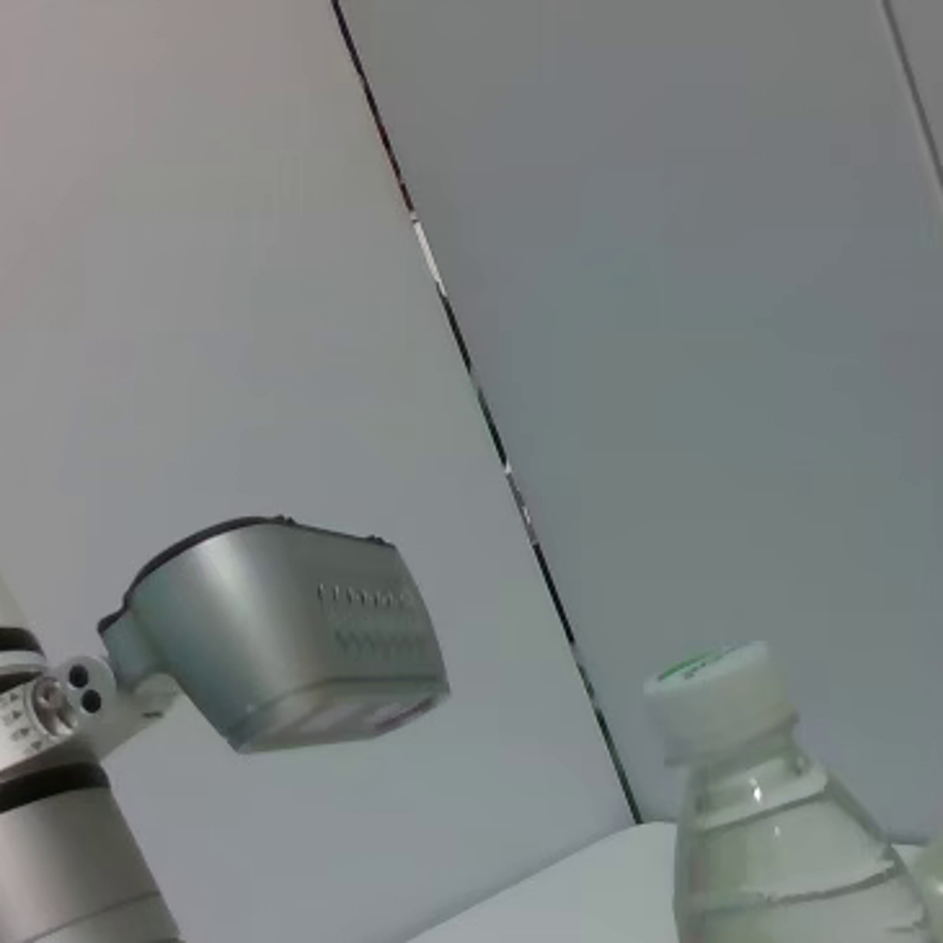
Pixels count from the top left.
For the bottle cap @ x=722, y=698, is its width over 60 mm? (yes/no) no
